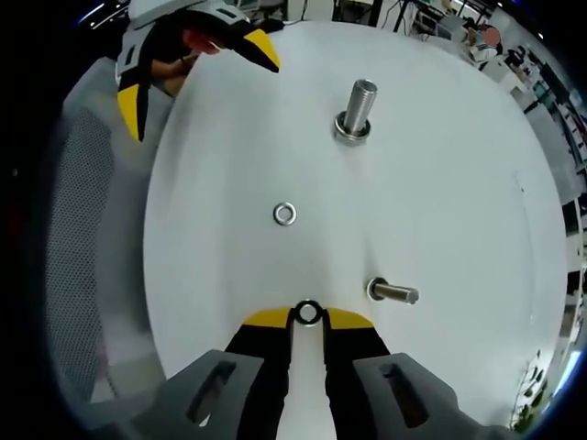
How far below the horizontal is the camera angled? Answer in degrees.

76°

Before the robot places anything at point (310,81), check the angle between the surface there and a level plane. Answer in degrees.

0°

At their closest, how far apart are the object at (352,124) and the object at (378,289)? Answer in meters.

0.120 m

